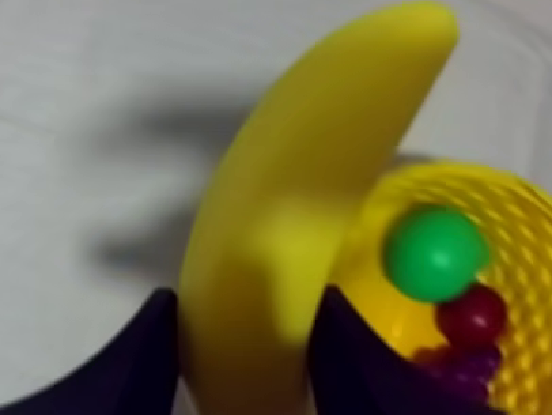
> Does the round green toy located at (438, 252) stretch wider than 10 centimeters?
no
